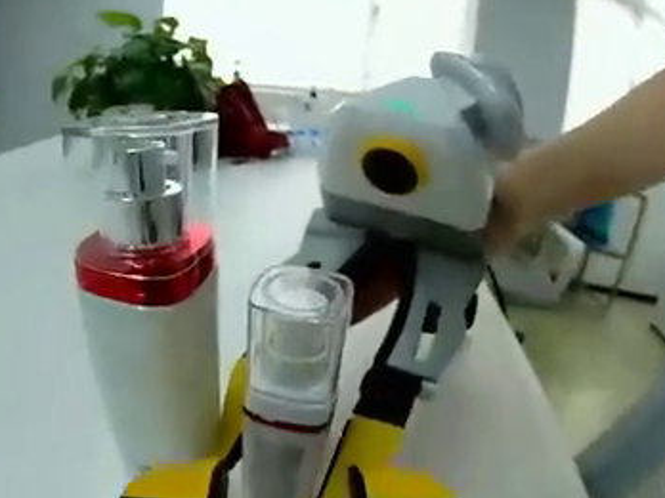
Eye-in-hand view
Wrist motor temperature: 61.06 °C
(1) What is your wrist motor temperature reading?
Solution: 61.06 °C
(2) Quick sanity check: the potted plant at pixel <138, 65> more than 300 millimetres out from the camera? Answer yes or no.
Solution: yes
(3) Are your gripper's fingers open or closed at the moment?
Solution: My gripper is open, with its yellow fingertips spread apart.
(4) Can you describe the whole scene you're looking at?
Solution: I see a white table with two white bottles with clear caps on it, a larger one with a red band and a smaller one beside it. A person's arm reaches in from the right to a grey and white device with yellow-tipped arms. Behind are a leafy green plant, a dark red object and bright windows.
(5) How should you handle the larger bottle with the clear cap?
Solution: I should grip it gently around its white body and keep it upright, rather than lifting it by the clear cap, which may come off.
